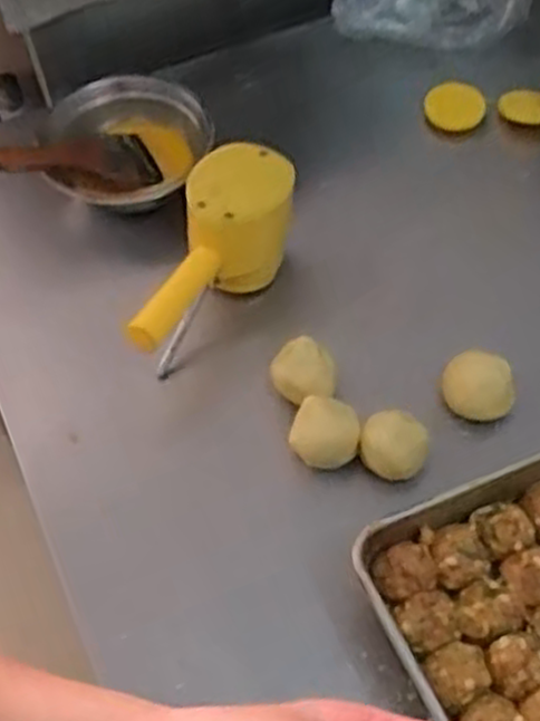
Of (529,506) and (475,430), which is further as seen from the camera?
(475,430)

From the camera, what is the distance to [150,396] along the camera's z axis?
0.752 m

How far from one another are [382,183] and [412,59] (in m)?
0.149

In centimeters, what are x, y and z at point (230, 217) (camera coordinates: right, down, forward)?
(-3.2, -11.2, 72.7)

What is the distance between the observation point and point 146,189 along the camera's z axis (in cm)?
86.2

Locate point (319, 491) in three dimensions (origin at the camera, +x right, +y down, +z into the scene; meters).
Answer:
(0.042, 0.111, 0.704)

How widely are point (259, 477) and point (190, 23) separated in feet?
2.008

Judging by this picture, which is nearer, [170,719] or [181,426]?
[170,719]

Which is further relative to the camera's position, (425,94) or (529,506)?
(425,94)

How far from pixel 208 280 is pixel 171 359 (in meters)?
0.076

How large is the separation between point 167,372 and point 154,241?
157mm

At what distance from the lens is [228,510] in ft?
2.332

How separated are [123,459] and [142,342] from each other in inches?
4.59

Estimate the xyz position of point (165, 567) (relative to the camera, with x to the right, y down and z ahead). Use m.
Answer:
(-0.088, 0.175, 0.698)

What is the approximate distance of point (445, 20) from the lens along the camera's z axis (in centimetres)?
97.3

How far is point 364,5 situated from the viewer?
38.42 inches

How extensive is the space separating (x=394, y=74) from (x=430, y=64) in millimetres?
39

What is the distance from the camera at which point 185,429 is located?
0.743 m

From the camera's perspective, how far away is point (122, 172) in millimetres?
861

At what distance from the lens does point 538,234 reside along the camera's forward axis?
878 mm

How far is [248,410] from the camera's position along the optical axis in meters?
0.740

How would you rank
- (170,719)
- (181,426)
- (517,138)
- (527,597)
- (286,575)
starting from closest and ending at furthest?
(170,719)
(527,597)
(286,575)
(181,426)
(517,138)

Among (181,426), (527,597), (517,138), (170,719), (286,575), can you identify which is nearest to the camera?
(170,719)
